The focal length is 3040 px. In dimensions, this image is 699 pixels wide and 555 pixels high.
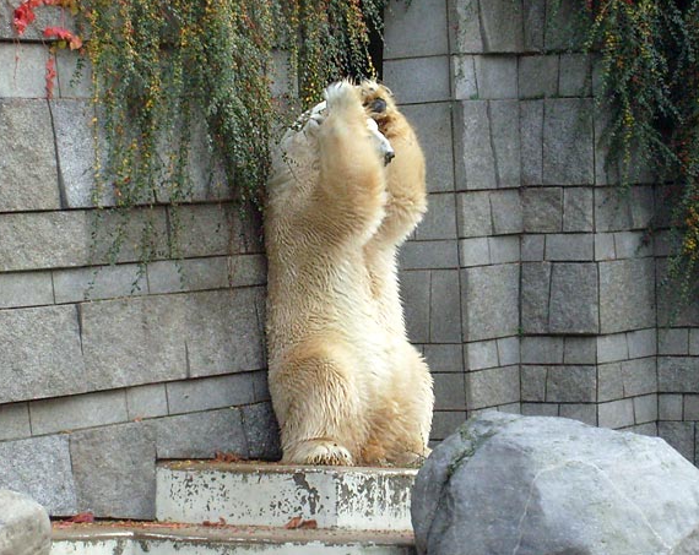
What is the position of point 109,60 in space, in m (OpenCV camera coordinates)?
(-0.78, -0.71, 9.89)

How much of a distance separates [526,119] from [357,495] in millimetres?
3572

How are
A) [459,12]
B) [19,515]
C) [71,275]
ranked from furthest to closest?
[459,12] > [71,275] > [19,515]

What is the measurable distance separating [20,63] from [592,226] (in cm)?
395

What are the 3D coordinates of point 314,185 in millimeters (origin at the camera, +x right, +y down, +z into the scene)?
(-126, -332, 10962)

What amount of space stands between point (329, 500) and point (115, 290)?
41.7 inches

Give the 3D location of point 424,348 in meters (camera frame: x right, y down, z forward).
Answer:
(0.32, 0.30, 12.87)

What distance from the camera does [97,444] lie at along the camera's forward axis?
1016 cm

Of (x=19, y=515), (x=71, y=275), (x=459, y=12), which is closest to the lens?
(x=19, y=515)

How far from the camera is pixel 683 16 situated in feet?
43.7

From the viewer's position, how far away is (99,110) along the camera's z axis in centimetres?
1013

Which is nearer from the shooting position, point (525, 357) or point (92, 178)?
point (92, 178)

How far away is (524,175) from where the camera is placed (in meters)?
13.2

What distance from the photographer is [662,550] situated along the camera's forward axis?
8.73m

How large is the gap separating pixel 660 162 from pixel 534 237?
0.69 m

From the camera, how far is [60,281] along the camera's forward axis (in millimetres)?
9976

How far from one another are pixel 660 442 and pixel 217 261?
2.23 meters

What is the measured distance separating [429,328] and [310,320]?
6.01 feet

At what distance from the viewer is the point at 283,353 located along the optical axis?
11.1 metres

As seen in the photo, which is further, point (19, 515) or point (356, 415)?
point (356, 415)

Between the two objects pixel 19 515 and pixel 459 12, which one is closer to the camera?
pixel 19 515

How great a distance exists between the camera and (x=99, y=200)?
1008 cm

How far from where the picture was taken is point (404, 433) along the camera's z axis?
11097mm
